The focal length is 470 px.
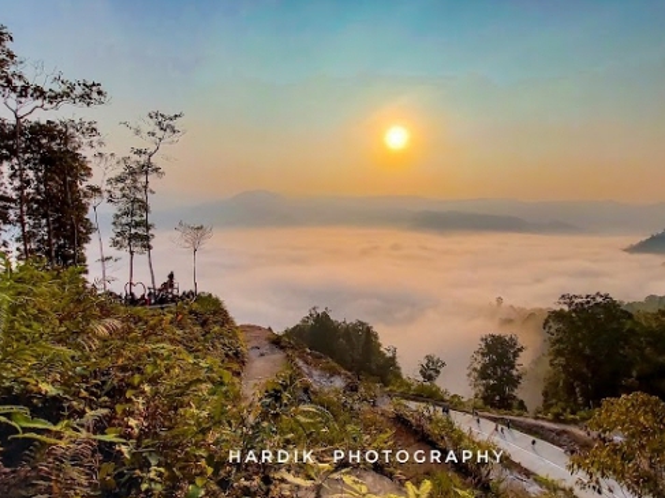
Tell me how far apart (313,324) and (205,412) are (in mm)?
32519

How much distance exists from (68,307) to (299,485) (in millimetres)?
2354

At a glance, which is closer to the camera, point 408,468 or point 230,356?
point 408,468

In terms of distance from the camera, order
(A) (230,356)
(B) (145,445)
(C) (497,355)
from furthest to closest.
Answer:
(C) (497,355) > (A) (230,356) > (B) (145,445)

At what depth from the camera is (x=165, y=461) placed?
195 centimetres

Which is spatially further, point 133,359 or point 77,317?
point 77,317

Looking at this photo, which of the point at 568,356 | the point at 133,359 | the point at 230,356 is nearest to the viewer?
the point at 133,359

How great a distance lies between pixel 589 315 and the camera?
22623 mm

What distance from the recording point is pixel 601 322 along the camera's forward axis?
2222cm

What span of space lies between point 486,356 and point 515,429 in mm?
16864

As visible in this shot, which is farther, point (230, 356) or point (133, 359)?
point (230, 356)

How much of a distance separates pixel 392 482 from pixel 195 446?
65.9 inches

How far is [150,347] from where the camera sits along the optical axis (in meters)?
2.69

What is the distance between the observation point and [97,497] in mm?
1765

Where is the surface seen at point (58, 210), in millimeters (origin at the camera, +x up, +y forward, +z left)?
(1442, 18664, 10311)

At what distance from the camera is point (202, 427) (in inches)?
82.2

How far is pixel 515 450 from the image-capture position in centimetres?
1198

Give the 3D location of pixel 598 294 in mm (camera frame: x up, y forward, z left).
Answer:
(-2293, 23008, -13537)

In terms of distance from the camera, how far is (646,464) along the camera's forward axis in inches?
206

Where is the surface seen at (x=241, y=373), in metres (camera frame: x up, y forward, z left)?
(-2.29, 8.82, 1.66)

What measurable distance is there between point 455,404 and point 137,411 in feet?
57.3

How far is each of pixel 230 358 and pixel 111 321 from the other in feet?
19.6

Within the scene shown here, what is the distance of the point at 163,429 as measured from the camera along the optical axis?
7.09 feet
